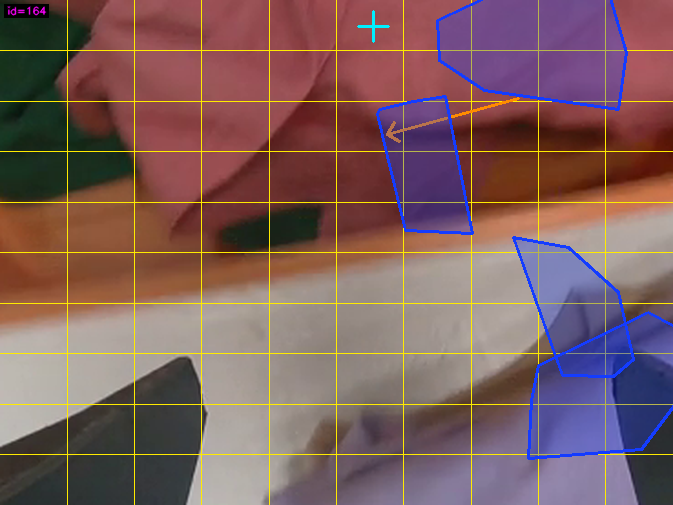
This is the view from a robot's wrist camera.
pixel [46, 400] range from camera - 38.7 centimeters
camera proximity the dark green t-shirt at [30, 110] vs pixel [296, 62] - pixel [296, 62]
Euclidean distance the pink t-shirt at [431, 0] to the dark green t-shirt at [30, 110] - 19.7 centimeters
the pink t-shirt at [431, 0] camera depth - 27.8 centimeters
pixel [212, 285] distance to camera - 22.1 centimeters
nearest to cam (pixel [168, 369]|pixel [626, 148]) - pixel [168, 369]
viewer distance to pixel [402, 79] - 28.8 centimeters
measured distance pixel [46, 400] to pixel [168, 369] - 28.2 centimeters
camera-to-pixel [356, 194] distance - 34.2 centimeters
